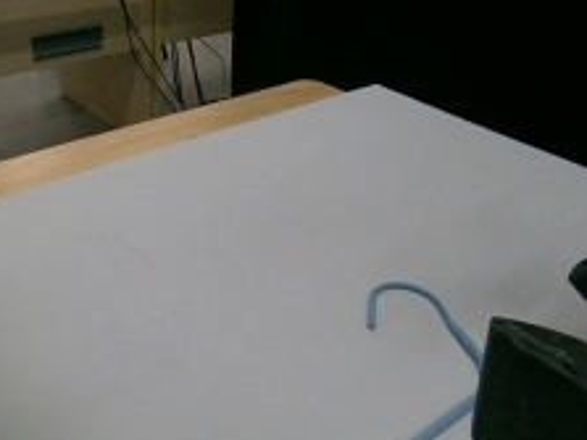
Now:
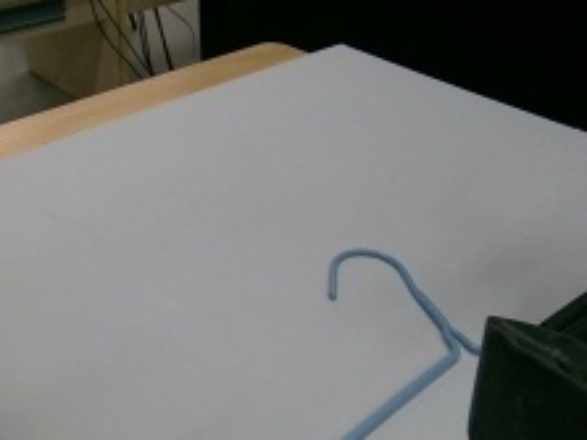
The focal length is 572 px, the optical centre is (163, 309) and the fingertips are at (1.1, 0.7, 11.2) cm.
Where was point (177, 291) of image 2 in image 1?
[220, 313]
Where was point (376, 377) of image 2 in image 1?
[414, 404]
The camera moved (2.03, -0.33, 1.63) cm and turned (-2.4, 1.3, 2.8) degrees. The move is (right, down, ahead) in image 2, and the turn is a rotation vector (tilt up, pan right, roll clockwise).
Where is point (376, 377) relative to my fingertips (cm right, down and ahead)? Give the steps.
In image 1: (414, 404)
Lens distortion: small
With the camera's turn undone = (414, 404) rotated by (2.4, -1.3, -2.8) degrees = (401, 367)
Shift in x = 401 - 376 = 25 px
Pixels from centre = 401 - 163 = 238 px
Depth = (focal length * move right - pixels from centre * move ahead) / shift = (572 * 2.03 - 238 * 1.63) / 25 = (1161.16 - 387.94) / 25 = 773.22 / 25 = 30.9 cm
Right of the camera = (x - centre x) * depth / focal length = (376 - 163) * 30.9 / 572 = 11.5 cm
Down from the camera = (y - centre y) * depth / focal length = (377 - 309) * 30.9 / 572 = 3.7 cm
From the fingertips = (right, down, depth) - fingertips = (11.5, 3.7, 30.9) - (1.1, 0.7, 11.2) = (10.4, 3.0, 19.7) cm
Would closing now pinch that exact spot? no
